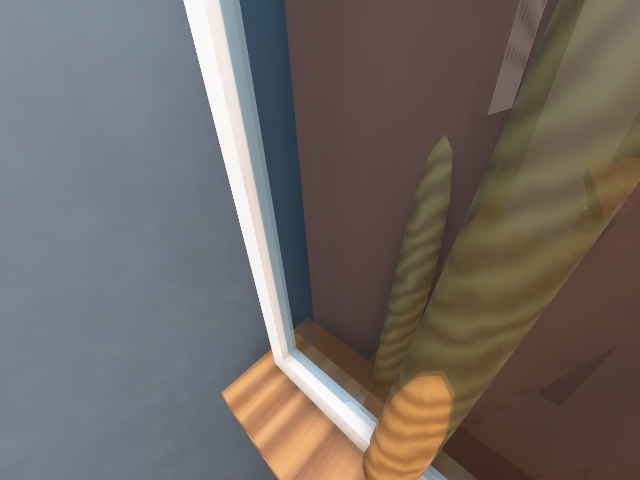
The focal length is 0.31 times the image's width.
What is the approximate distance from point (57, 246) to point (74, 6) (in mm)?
227

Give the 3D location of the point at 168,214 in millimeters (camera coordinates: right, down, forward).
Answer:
(-206, -35, 311)

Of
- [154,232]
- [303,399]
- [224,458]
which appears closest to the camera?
[154,232]

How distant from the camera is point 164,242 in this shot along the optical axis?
0.318m

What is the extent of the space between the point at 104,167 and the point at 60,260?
111mm

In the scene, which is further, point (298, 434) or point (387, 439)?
point (298, 434)

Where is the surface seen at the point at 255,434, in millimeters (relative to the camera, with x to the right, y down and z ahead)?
(-93, 279, 328)

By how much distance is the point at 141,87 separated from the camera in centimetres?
25.3

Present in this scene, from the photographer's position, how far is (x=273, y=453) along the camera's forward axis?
0.308 m

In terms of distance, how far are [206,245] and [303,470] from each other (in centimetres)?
33.6

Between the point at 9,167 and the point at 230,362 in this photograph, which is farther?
the point at 230,362

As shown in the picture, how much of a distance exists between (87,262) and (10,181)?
98 mm

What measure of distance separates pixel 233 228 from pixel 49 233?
0.204m

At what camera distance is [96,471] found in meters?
0.345

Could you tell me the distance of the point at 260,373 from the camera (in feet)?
1.322

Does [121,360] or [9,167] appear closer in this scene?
[9,167]

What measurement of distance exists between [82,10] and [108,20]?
1.8 centimetres

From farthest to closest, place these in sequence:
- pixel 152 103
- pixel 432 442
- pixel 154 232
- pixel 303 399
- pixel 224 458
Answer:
pixel 224 458, pixel 303 399, pixel 154 232, pixel 152 103, pixel 432 442

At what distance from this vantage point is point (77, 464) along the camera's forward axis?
0.323 m

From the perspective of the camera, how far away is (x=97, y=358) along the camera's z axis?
11.85 inches

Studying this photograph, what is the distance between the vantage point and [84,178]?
242 mm

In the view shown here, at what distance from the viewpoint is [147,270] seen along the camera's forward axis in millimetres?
313

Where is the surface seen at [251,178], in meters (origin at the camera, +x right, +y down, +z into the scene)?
(-0.070, -0.063, 0.232)
